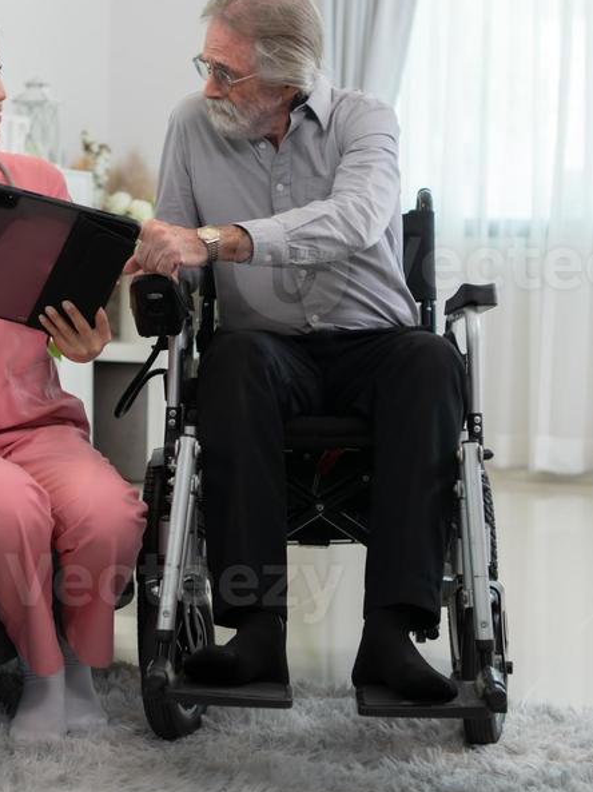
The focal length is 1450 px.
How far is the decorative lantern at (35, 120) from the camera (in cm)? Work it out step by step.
Endpoints: (29, 80), (51, 162)
Physical span ≈ 26.0 cm
Span in the image = √((51 - 29)² + (162 - 80)²) = 85 px
Depth = focal length · physical span / span in the image = 1450 · 26.0 / 85 = 443.5 cm
